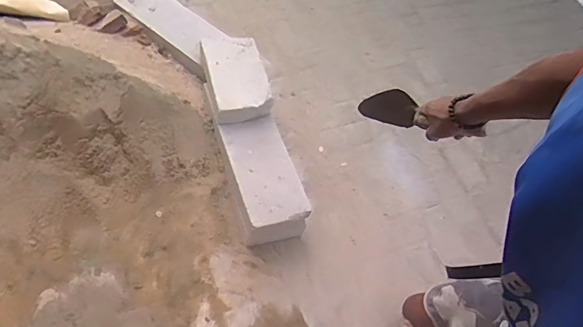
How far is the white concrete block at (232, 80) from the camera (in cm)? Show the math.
Opposite edges: (227, 37), (246, 120)
Real span ≈ 30.2 cm
Apparent span = √((246 − 227)² + (120 − 37)²) = 85 px
Focal length ≈ 430 px
Depth = focal length × real span ÷ apparent span = 430 × 30.2 ÷ 85 = 152.8 cm
